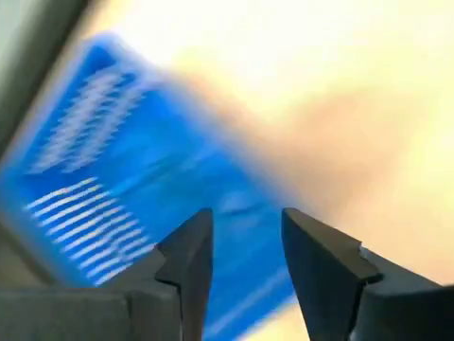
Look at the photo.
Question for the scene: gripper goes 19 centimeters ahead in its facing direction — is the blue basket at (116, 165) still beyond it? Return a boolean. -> false
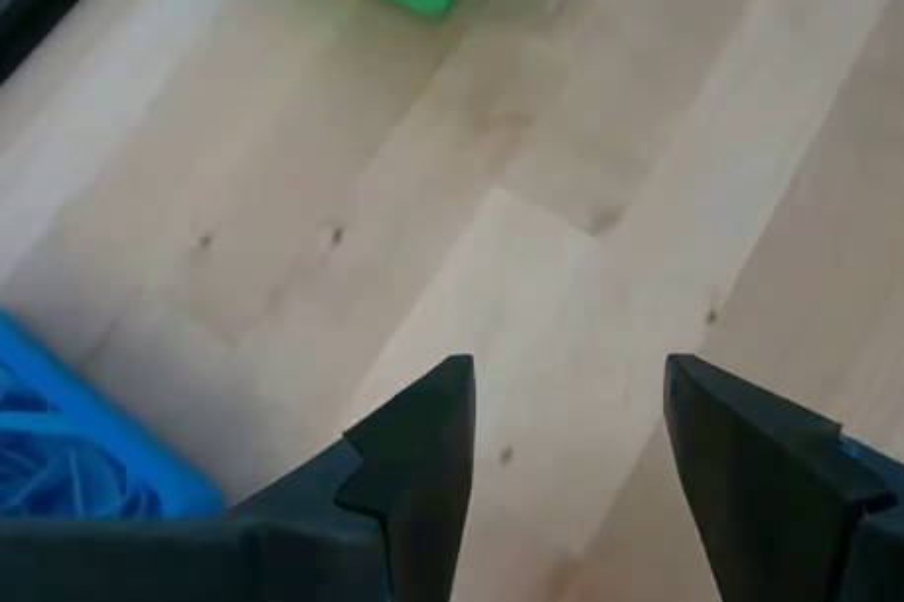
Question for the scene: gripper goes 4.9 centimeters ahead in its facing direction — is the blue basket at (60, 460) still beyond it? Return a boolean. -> true
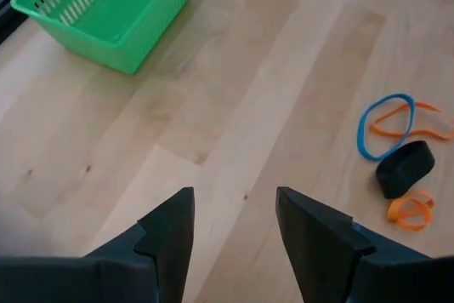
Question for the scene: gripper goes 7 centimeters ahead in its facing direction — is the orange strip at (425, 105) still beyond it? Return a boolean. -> true
